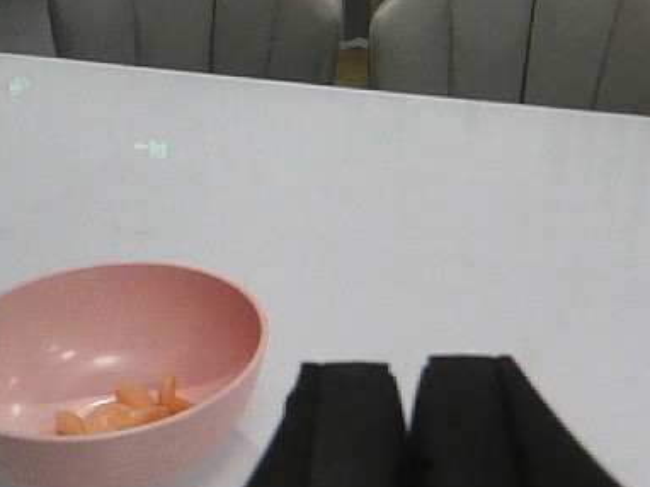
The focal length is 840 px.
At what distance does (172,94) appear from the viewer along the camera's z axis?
0.87m

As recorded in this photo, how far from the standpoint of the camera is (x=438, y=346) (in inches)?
18.54

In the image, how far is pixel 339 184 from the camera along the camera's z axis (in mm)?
671

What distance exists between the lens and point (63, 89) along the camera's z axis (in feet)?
2.87

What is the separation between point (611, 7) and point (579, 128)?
1.545ft

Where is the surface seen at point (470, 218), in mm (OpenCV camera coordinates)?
(109, -18, 621)

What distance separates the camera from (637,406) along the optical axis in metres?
0.42

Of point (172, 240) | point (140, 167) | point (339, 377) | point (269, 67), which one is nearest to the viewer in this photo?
point (339, 377)

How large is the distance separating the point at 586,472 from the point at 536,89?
123.8cm

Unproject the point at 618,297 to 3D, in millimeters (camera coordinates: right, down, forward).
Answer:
(186, 34, 522)

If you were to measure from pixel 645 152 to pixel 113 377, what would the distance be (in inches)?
21.23

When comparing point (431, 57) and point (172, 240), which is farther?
point (431, 57)

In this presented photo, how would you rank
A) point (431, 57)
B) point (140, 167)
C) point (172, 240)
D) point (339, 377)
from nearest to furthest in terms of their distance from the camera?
1. point (339, 377)
2. point (172, 240)
3. point (140, 167)
4. point (431, 57)

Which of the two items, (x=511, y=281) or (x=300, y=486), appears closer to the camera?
(x=300, y=486)

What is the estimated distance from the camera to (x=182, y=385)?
0.42m

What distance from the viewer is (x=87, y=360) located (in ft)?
1.37

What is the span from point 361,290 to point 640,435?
0.19 meters

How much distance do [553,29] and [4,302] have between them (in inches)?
40.43

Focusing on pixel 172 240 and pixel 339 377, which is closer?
pixel 339 377

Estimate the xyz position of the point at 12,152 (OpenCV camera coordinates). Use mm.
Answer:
(-258, -76, 719)

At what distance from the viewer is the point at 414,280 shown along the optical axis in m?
0.54

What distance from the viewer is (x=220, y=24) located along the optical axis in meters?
1.39

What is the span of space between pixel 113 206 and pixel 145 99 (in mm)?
256
